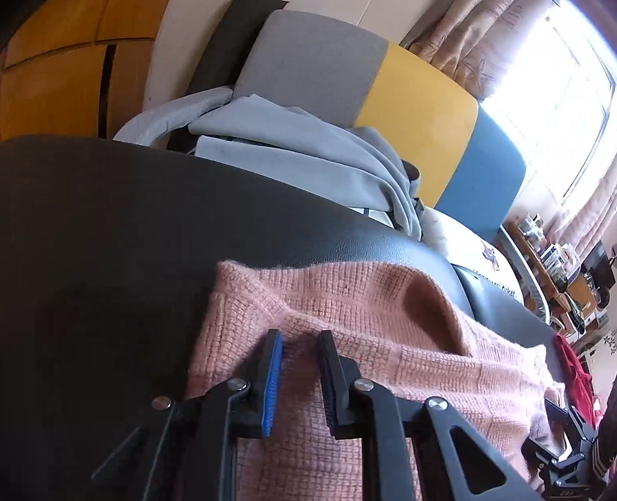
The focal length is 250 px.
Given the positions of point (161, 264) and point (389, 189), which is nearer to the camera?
point (161, 264)

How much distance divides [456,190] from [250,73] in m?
0.76

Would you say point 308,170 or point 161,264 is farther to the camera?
point 308,170

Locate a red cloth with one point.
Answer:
(575, 376)

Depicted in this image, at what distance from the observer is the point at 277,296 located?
0.430 feet

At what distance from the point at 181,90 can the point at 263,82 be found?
480 millimetres

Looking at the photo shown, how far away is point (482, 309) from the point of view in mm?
252

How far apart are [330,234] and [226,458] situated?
19.5 centimetres

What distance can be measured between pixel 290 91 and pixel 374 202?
415 mm

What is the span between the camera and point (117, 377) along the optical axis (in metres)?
0.08

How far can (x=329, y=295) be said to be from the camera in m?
0.15

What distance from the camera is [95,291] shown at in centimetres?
10.3

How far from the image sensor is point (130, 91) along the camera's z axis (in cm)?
62.5

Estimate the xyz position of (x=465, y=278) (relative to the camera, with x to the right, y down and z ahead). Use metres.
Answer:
(0.216, 0.035, 0.285)

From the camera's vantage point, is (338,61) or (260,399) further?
(338,61)

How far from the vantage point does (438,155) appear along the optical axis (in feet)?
2.22

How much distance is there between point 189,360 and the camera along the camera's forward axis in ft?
0.34

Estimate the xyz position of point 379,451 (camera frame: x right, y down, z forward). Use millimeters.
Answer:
(19, 50, 45)
